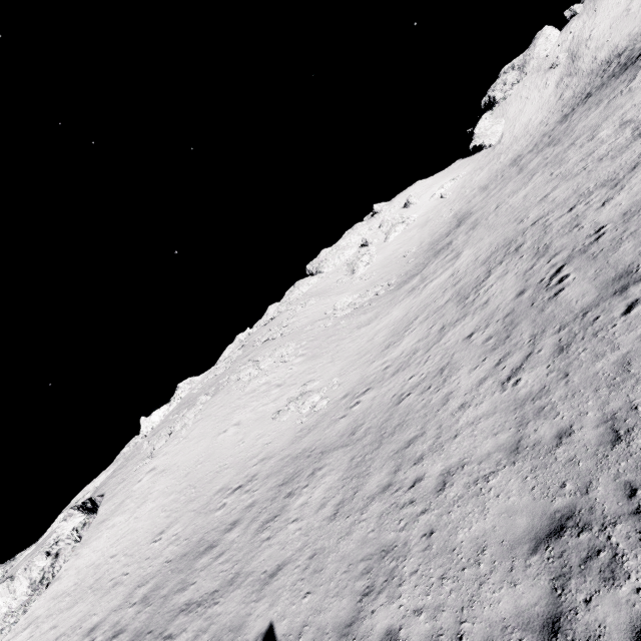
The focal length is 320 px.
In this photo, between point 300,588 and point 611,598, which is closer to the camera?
point 611,598

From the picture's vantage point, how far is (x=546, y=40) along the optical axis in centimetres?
7806

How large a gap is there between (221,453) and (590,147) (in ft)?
142

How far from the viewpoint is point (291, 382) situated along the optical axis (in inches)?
1078

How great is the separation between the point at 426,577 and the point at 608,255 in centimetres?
1348

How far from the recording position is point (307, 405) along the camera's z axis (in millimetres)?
21250

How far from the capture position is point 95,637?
13.4m

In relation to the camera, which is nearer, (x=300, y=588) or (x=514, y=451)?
(x=514, y=451)

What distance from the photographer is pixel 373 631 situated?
6594mm

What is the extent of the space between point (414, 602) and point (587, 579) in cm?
322

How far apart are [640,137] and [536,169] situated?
52.4ft

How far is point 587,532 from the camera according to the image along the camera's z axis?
560 centimetres

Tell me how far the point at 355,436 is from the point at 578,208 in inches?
753

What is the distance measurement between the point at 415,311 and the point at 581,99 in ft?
196

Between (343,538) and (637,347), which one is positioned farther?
(343,538)

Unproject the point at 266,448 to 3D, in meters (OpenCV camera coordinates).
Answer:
(-3.34, 7.96, 19.98)

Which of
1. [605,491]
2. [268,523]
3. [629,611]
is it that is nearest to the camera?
[629,611]

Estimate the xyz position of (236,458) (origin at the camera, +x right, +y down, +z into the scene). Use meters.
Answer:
(-5.50, 9.05, 21.06)

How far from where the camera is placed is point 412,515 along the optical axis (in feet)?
28.5

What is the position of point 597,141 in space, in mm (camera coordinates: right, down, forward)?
(27029, -17449, 31281)

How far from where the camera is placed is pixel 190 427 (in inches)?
1206

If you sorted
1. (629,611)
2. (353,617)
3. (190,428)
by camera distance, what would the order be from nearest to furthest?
(629,611) → (353,617) → (190,428)

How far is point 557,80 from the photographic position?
71.1 m
